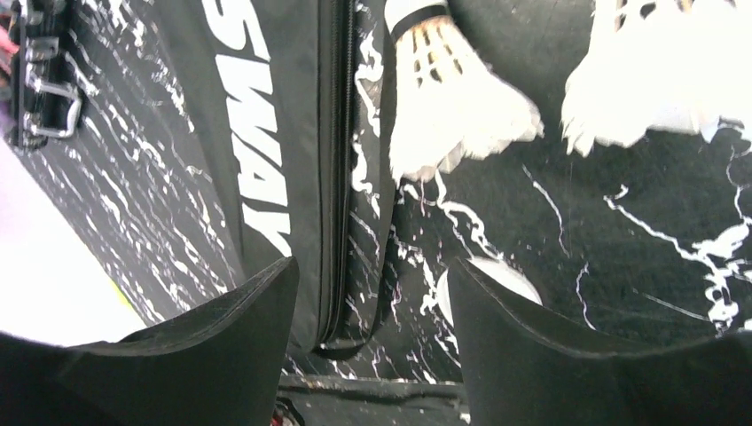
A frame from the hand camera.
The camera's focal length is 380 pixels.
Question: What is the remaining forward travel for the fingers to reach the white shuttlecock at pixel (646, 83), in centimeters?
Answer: 1.2 cm

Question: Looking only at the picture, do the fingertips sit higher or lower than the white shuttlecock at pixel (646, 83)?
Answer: Lower

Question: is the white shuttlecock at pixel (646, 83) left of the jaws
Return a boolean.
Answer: False

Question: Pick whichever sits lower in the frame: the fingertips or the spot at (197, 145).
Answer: The fingertips

